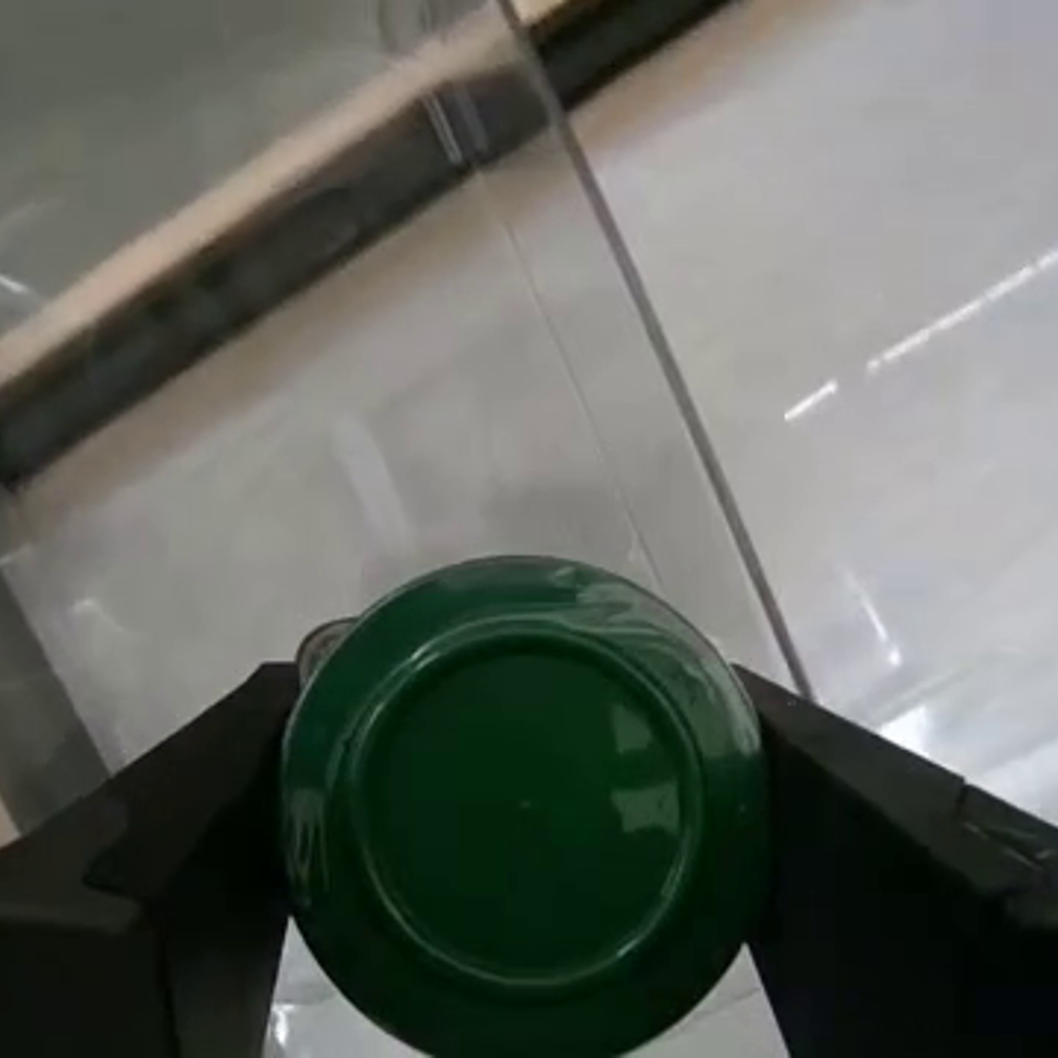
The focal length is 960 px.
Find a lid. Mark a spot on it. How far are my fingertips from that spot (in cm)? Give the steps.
Where the fingertips would meet: pixel (507, 706), depth ≈ 11.0 cm
Lid: pixel (524, 768), depth ≈ 7.9 cm
Ahead = object depth − fingertip depth = 7.9 − 11.0 = -3.1 cm
Right of the fingertips ≈ -0.1 cm
Down from the fingertips ≈ 0.0 cm
Distance = √(ahead² + right² + down²) = √((-3.1)² + (-0.1)² + 0.0²) = 3.1 cm
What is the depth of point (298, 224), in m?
0.27
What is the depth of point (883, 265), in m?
0.24
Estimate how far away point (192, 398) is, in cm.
27.5
